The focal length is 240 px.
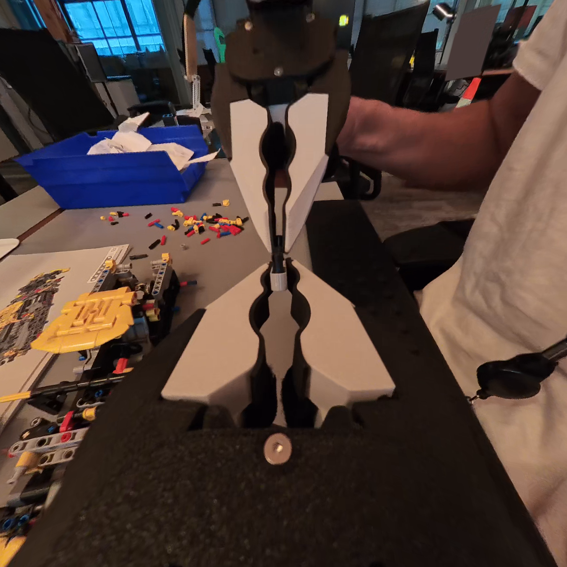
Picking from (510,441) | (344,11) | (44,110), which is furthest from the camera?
(344,11)

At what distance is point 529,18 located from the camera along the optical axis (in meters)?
3.228

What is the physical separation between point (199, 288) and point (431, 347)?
26.0 centimetres

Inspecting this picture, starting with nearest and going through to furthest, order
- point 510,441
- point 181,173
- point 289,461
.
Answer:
point 289,461 < point 510,441 < point 181,173

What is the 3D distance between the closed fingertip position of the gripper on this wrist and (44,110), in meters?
1.430

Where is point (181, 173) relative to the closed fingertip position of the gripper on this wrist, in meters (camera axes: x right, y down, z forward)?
(-0.197, -0.199, 0.308)

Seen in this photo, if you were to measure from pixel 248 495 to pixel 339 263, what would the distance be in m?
0.271

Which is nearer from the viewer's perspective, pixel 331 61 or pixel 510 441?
pixel 331 61

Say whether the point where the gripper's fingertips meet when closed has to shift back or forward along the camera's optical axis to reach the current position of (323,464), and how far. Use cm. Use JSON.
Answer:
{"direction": "back", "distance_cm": 10.5}

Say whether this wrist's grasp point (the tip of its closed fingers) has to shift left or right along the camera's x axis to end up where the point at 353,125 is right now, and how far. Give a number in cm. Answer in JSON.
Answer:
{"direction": "right", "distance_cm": 7.4}

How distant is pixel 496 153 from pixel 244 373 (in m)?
0.407

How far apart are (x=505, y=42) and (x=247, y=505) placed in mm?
4227

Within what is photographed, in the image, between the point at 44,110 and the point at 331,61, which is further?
the point at 44,110

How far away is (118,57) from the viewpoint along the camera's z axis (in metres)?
4.699

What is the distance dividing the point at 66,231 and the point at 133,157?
0.596ft

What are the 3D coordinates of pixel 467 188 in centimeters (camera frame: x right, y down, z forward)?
(25.9, -13.4, 33.4)

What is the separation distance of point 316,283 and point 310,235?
0.826 ft

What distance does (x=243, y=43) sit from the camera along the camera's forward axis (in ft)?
0.509

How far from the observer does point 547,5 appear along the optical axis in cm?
366.1

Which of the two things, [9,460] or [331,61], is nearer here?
[331,61]

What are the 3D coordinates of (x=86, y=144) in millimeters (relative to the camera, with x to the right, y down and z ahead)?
(-473, -334, 573)

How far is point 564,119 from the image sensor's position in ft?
0.583

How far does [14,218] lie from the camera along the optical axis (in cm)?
48.4

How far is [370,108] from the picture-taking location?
249 millimetres

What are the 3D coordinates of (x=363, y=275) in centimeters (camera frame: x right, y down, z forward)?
(9.3, -0.9, 27.7)

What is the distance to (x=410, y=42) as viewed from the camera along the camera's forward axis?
2.789 ft

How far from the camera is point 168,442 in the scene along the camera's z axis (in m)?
0.051
